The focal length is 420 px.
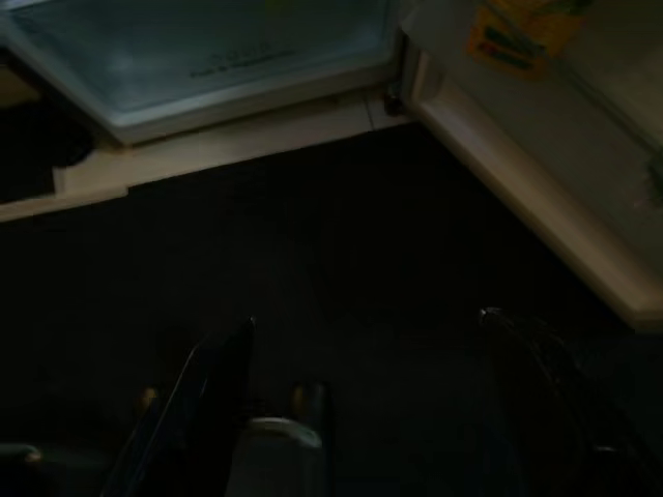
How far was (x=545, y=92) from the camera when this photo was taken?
1.103 feet

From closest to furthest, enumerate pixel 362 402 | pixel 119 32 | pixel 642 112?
pixel 642 112, pixel 119 32, pixel 362 402

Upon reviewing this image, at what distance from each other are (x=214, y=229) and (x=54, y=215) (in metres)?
0.275

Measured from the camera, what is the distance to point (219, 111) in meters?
0.659

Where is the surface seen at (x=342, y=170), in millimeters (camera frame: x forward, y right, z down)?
(680, 19, -124)

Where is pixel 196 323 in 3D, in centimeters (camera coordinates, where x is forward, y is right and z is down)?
(64.3, -20.7, 11.9)

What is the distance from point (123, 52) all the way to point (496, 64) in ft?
1.504

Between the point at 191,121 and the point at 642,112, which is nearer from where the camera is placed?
the point at 642,112

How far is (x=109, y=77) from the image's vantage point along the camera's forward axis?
570 millimetres

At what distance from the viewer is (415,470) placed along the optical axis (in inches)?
22.89

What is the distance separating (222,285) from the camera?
25.69 inches

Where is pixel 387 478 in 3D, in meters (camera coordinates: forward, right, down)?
(0.581, 0.080, 0.325)

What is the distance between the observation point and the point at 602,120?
327 mm

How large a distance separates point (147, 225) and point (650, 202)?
65.3 cm

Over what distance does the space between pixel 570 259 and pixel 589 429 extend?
598mm

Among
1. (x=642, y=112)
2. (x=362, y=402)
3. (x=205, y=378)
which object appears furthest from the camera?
(x=362, y=402)

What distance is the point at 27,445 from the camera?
362 mm

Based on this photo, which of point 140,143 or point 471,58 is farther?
point 140,143

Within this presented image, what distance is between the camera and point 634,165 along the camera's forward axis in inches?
12.60

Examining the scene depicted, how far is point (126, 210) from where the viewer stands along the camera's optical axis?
0.686 metres

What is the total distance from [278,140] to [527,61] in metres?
0.451

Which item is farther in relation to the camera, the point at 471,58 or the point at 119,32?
the point at 119,32

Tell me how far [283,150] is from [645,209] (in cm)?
51.0
